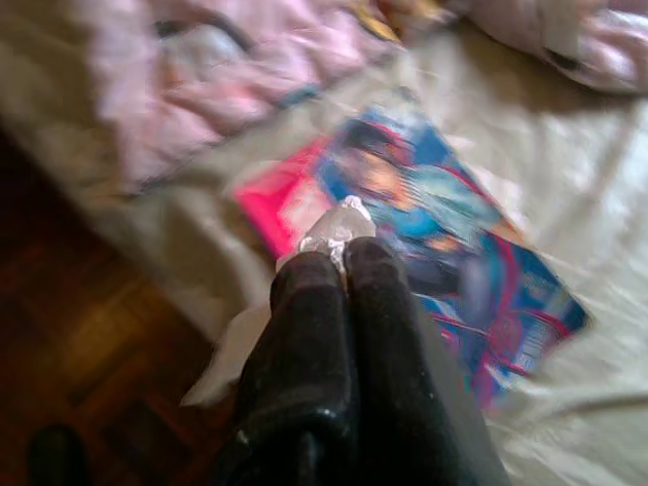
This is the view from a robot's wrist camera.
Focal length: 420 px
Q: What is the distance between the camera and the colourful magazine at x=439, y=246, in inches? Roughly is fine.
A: roughly 11 in
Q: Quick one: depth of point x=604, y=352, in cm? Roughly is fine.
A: roughly 30 cm
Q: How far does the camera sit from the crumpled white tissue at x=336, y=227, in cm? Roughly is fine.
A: roughly 11 cm
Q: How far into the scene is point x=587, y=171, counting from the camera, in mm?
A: roughly 331 mm
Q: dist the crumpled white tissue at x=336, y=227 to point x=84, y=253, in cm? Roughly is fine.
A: roughly 85 cm
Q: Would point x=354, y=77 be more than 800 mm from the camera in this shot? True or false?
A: false
